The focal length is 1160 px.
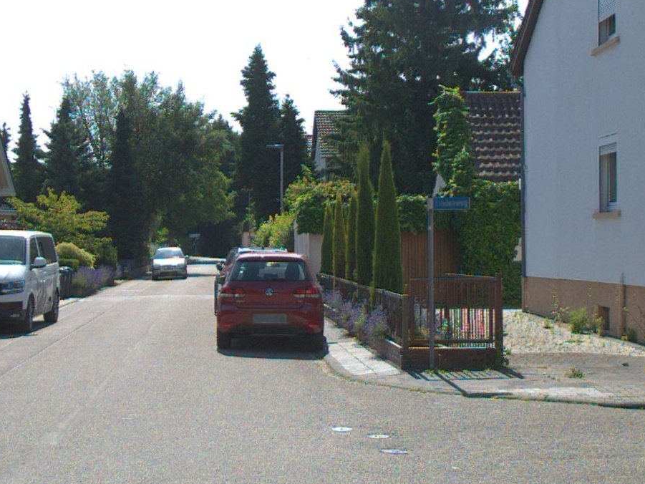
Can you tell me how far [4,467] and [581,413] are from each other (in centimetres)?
567

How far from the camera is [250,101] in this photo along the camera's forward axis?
70.0 m

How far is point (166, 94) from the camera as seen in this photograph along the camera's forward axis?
221ft

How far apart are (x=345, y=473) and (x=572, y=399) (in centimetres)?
519

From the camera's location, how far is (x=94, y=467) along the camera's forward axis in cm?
837

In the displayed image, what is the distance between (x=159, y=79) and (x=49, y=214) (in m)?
19.8

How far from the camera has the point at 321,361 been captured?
16.9 metres

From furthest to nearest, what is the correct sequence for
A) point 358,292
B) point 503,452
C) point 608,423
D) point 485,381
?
point 358,292, point 485,381, point 608,423, point 503,452

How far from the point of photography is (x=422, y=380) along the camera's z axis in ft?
46.3

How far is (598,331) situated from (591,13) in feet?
17.3

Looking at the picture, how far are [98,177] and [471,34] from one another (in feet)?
69.4

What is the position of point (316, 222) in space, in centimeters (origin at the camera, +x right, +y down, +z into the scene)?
(-17, -48, 2964)

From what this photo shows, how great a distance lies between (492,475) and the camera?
26.5 feet

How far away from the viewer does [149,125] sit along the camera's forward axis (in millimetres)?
64950

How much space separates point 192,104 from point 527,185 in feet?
146

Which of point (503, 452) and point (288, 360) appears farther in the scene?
point (288, 360)

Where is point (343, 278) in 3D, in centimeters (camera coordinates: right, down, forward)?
(44, 74, 2429)

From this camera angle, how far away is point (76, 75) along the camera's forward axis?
67199mm

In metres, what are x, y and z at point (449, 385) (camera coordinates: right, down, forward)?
(1.49, 1.60, 13.62)

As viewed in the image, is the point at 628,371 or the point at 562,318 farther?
the point at 562,318

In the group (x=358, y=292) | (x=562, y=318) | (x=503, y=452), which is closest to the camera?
(x=503, y=452)

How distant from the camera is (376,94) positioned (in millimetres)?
54967

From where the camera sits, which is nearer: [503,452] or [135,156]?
[503,452]
